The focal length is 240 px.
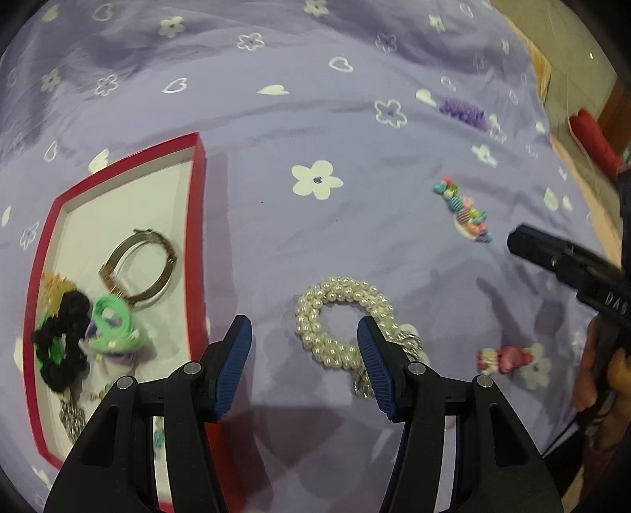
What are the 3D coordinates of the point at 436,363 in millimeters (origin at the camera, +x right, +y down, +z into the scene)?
(87, 68, 133)

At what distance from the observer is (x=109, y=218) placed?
180 millimetres

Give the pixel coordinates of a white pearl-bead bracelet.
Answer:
(339, 316)

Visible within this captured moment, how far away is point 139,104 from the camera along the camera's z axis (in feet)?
0.74

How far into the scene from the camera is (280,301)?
15.1cm

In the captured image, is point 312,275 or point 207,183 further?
point 207,183

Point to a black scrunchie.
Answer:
(67, 339)

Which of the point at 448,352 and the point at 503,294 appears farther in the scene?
the point at 503,294

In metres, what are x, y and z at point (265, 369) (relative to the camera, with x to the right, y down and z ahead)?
(-0.023, 0.064, 0.130)

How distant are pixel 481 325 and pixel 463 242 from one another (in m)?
0.07

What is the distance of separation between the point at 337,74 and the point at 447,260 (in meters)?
0.29

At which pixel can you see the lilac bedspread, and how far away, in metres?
(276, 130), 0.218 metres

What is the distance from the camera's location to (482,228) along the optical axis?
0.605 feet

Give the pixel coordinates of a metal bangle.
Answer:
(138, 268)

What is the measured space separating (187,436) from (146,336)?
0.11 metres

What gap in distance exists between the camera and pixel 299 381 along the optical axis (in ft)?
0.42

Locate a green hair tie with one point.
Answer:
[112, 324]

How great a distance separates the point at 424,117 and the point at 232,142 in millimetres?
235

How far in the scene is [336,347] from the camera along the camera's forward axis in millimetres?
131

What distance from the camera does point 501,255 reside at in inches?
6.87

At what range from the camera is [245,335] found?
0.11 metres

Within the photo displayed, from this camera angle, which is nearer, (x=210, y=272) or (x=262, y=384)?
(x=262, y=384)
